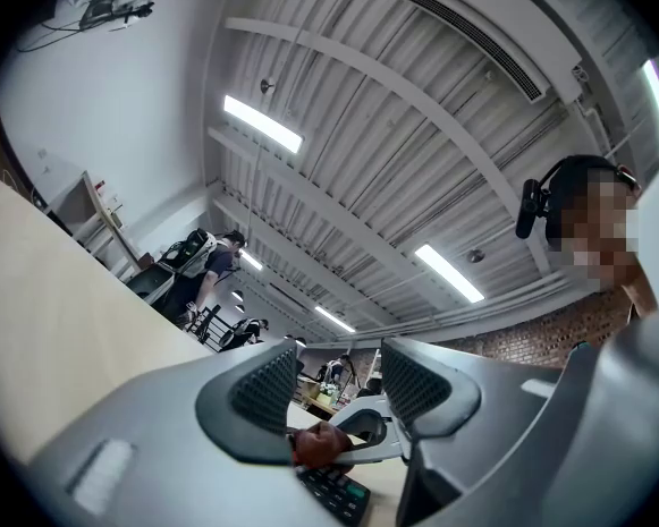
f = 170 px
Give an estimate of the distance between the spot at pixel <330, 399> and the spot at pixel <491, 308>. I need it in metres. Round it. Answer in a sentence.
My estimate is 2.7m.
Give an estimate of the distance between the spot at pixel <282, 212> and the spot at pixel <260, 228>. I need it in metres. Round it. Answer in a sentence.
My estimate is 0.8m.
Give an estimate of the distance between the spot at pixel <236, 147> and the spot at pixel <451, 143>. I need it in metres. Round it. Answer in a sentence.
My estimate is 3.0m.
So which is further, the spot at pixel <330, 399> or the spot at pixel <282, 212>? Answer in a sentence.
The spot at pixel <282, 212> is deeper.
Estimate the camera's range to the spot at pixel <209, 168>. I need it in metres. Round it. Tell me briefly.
Roughly 2.9m.
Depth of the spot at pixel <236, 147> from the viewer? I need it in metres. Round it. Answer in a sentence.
The camera is 2.3m from the spot at pixel <236, 147>.
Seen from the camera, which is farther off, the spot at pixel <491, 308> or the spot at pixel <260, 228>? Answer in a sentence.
The spot at pixel <260, 228> is farther.
